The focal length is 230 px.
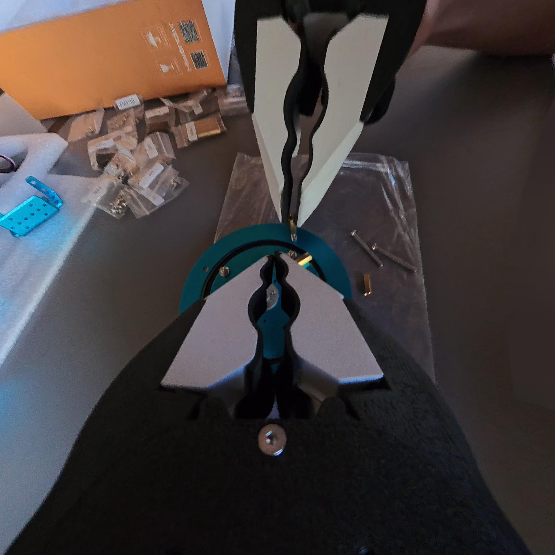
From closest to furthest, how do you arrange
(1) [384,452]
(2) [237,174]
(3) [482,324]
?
(1) [384,452] → (3) [482,324] → (2) [237,174]

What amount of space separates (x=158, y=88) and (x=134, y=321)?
302 millimetres

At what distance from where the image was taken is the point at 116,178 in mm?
252

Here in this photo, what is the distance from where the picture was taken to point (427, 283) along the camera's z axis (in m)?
0.175

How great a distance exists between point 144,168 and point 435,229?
0.290 meters

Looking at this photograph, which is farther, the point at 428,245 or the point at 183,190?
the point at 183,190

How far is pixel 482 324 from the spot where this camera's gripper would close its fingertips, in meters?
0.148

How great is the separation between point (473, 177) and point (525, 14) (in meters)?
0.157

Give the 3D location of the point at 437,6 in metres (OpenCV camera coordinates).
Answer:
(0.122, -0.207, 0.177)

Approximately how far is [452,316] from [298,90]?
6.96 inches

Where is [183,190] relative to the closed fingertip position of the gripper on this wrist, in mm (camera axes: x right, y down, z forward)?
(-99, -77, 91)

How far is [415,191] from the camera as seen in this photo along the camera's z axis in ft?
0.678

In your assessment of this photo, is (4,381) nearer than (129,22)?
Yes

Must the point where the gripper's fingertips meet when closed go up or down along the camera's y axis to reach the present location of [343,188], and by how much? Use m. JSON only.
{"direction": "up", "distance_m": 0.069}

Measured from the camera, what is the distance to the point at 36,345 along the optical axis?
0.647ft

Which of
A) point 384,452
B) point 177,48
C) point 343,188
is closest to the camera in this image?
point 384,452

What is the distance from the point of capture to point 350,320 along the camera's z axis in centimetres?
8.6

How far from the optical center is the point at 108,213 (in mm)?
245

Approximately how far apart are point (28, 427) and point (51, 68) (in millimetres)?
385

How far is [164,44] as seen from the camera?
261 mm

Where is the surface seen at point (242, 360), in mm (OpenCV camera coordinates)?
(-11, 25, 70)

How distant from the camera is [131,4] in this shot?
0.232m

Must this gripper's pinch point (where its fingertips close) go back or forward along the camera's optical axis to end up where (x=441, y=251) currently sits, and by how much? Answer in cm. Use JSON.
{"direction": "forward", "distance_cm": 3.0}

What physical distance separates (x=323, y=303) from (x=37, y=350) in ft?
0.812

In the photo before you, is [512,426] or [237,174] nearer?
[512,426]

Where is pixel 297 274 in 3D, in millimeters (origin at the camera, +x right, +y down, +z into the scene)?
(10, -2, 112)

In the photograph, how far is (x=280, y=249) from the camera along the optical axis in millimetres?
174
